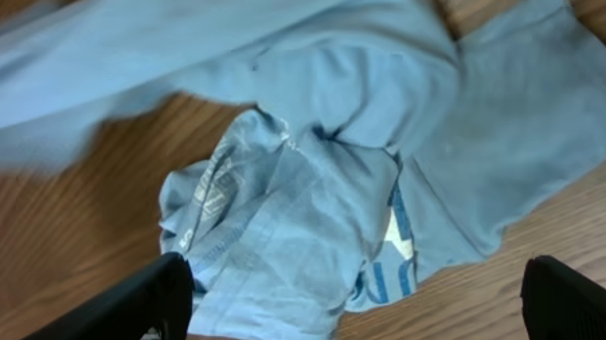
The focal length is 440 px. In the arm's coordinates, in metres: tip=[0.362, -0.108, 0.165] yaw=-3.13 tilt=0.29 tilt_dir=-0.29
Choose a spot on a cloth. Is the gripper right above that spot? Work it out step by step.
Cloth: at (415, 133)
Spot straight below the gripper: (437, 90)
Offset right in the image ≈ -0.011 m
Offset up in the image ≈ -0.027 m
Image right, in the arm's axes = (cos(yaw), sin(yaw)) = (cos(-3.13), sin(-3.13)) = (-1.000, -0.012)
Image up, in the arm's axes = (-sin(yaw), cos(yaw)) = (0.012, -1.000)
Move = offset right × image right + offset up × image up = -0.011 × (-1.000, -0.012) + (-0.027) × (0.012, -1.000) = (0.011, 0.027) m
Target = tip + move = (0.362, -0.108) + (0.011, 0.027) = (0.373, -0.081) m
Length of the move = √(0.011² + 0.027²) = 0.029 m
Lined up (within 0.02 m)? 0.029 ≥ 0.02, so no
